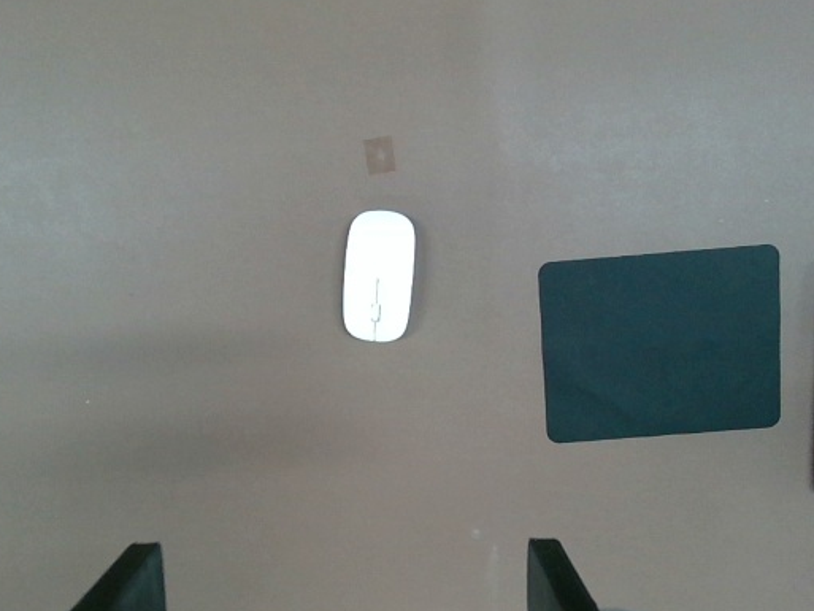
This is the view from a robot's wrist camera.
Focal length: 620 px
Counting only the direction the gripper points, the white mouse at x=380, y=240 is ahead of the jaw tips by 0.37 meters.
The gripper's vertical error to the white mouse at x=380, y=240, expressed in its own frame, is 0.10 meters up.
